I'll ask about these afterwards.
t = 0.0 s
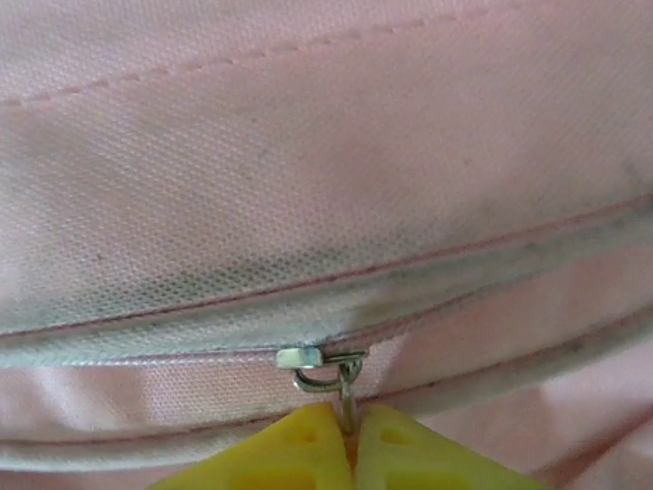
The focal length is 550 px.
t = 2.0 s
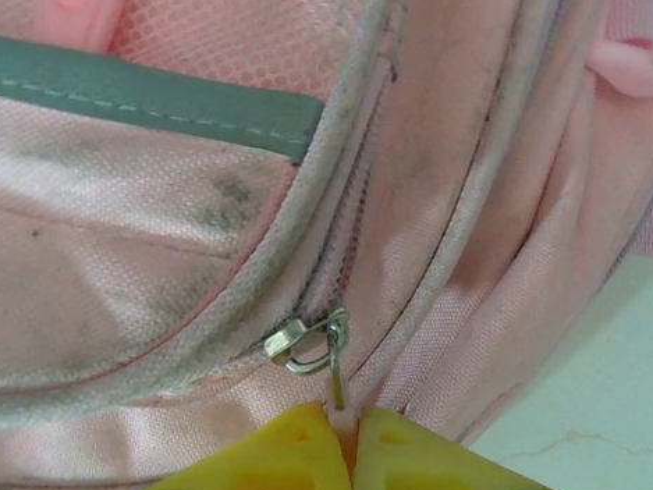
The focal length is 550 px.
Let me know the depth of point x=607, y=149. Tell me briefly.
14.4 centimetres or so.
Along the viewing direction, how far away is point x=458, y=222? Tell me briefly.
12.1 centimetres.
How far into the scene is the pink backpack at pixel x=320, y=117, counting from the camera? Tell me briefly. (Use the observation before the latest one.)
It's 8.6 centimetres away.
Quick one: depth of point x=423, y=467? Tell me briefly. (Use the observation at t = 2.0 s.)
Close to 7.2 centimetres.
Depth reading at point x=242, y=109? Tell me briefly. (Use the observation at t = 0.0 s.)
Somewhere near 8.5 centimetres.
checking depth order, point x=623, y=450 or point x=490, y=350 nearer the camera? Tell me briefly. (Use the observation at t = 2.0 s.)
Looks like point x=490, y=350.
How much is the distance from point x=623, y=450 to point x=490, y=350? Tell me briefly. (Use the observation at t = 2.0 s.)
8.7 centimetres
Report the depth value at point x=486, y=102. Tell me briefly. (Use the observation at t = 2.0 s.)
11.7 centimetres.
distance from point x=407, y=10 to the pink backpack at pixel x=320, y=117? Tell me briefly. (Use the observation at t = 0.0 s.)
approx 2.3 centimetres
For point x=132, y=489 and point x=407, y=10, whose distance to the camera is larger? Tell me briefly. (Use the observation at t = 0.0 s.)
I'd go with point x=132, y=489.
